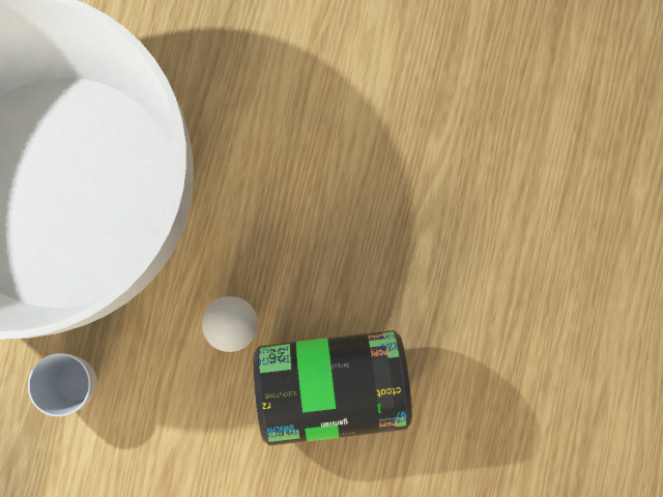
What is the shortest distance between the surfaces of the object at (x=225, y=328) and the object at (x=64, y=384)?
approx. 8.7 cm
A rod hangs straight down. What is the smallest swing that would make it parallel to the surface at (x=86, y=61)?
approx. 16°
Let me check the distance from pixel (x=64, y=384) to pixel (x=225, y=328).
approx. 14.3 cm
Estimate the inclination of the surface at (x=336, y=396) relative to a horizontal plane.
approx. 7°
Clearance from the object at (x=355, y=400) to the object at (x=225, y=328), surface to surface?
approx. 0.9 cm
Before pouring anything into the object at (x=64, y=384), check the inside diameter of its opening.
approx. 4.4 cm
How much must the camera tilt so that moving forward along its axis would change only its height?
approx. 6°
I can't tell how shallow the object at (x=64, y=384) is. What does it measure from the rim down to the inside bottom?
approx. 4.6 cm
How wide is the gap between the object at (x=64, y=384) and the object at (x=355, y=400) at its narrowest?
approx. 12.1 cm
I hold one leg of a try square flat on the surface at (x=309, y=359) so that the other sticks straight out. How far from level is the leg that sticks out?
approx. 51°
